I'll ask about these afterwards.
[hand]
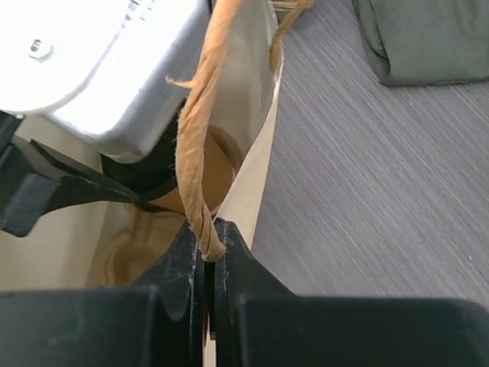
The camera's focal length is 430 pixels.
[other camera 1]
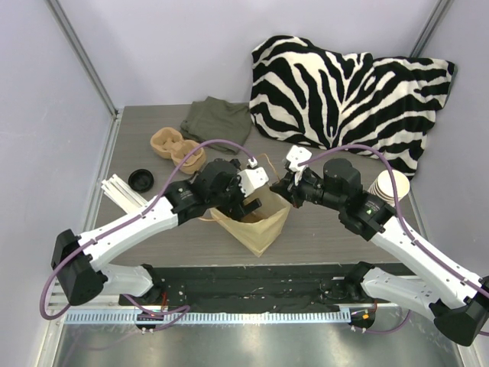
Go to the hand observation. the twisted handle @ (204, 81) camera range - 3 in.
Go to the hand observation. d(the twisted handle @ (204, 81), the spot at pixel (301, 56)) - 18 in.
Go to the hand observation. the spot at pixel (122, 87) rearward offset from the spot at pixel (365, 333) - 2 in.
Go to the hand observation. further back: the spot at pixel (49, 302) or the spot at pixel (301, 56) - The spot at pixel (301, 56).
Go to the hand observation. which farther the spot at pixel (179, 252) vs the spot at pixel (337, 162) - The spot at pixel (337, 162).
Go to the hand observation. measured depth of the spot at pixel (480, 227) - 17 in.
